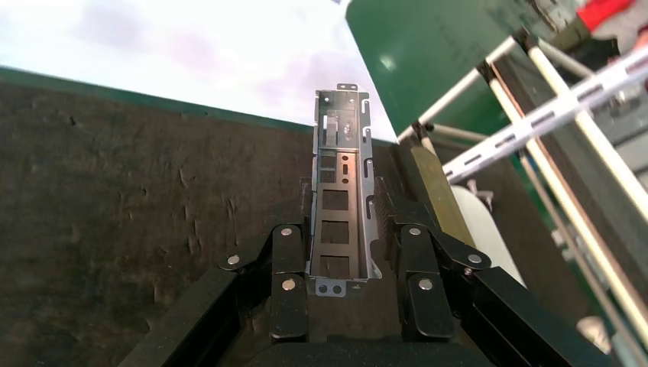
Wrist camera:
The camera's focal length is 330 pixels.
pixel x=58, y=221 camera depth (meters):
0.174
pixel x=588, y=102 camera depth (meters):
0.363
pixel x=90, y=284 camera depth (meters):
0.168
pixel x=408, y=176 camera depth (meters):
0.346
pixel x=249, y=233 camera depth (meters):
0.231
